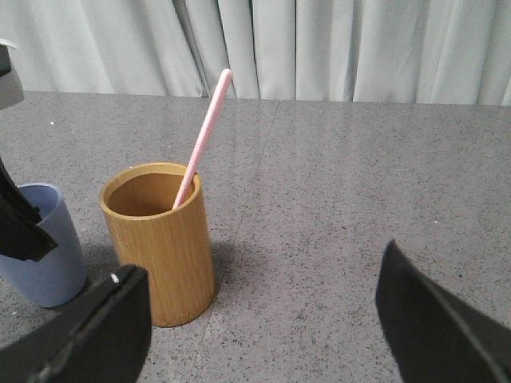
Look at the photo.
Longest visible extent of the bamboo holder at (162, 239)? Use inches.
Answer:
5.9
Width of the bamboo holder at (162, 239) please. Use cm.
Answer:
7.6
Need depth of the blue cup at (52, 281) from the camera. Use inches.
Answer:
14.3
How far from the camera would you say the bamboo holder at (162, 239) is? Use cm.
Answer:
30.5
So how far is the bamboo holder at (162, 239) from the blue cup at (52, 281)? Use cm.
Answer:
13.6
